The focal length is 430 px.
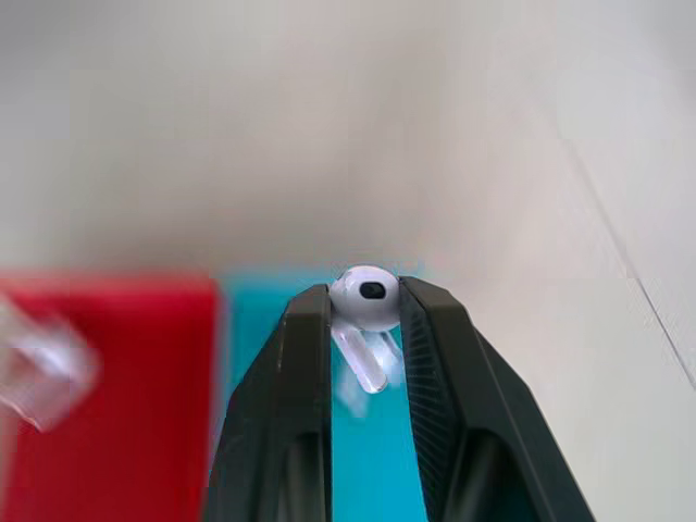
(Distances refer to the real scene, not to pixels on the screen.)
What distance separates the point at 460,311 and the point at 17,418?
0.17 meters

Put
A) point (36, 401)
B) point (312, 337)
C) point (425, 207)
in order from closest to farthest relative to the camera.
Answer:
point (312, 337) < point (36, 401) < point (425, 207)

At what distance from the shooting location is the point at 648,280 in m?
0.22

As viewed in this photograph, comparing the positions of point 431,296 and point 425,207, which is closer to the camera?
point 431,296

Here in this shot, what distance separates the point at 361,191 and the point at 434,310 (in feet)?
0.45

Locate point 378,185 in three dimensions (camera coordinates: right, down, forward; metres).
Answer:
(0.018, -0.036, 0.206)

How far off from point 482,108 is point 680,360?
16.3 cm

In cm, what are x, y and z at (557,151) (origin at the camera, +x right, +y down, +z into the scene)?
(11.8, -5.9, 23.3)

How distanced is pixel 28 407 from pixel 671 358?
0.28 meters

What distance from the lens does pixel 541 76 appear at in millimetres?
246

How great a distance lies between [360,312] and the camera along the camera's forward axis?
3.83 inches

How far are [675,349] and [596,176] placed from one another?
97 millimetres

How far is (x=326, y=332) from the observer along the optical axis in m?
0.07

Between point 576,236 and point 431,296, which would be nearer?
point 431,296

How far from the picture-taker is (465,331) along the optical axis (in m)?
0.07

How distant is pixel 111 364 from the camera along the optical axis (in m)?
0.16

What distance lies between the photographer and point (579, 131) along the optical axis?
0.24 m

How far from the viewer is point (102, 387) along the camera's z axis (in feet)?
0.52

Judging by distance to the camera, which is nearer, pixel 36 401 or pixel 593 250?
pixel 36 401

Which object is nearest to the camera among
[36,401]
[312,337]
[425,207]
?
[312,337]

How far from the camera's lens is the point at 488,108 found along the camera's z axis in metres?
0.23

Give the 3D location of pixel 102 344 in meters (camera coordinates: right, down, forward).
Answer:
(-0.092, 0.033, 0.163)

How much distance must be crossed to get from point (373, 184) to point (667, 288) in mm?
164
